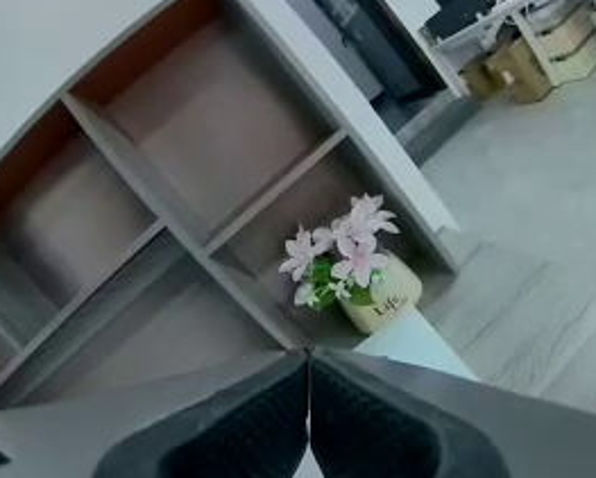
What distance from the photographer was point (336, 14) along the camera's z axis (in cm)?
328.7

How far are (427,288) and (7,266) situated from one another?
2.255 ft

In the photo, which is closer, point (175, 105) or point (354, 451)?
point (354, 451)

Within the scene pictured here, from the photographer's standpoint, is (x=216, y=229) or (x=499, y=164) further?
(x=499, y=164)

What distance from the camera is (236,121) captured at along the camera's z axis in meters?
0.52

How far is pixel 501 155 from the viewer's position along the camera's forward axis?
2053mm

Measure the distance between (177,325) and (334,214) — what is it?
0.33 m

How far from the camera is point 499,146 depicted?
216.1 cm

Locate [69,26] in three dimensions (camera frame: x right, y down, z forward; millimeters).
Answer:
(-387, -337, 440)

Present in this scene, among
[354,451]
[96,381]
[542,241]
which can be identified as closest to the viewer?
[354,451]

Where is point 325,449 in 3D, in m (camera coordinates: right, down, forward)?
(0.008, 0.070, 0.107)

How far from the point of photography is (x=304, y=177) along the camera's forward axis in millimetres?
558

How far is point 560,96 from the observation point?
6.423 ft

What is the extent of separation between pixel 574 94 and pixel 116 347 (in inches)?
112.55

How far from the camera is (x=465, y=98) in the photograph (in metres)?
3.03

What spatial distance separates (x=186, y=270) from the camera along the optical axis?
0.56 m

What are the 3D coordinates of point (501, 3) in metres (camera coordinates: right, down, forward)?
(1.577, -1.775, 1.984)

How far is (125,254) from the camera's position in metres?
0.42

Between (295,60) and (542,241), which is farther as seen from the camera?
(542,241)

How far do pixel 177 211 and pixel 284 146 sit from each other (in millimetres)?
201

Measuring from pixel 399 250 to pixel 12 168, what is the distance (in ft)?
2.01

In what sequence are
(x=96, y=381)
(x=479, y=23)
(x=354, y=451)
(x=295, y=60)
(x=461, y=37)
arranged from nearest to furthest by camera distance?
(x=354, y=451) → (x=295, y=60) → (x=96, y=381) → (x=479, y=23) → (x=461, y=37)

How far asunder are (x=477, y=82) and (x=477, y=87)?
47mm
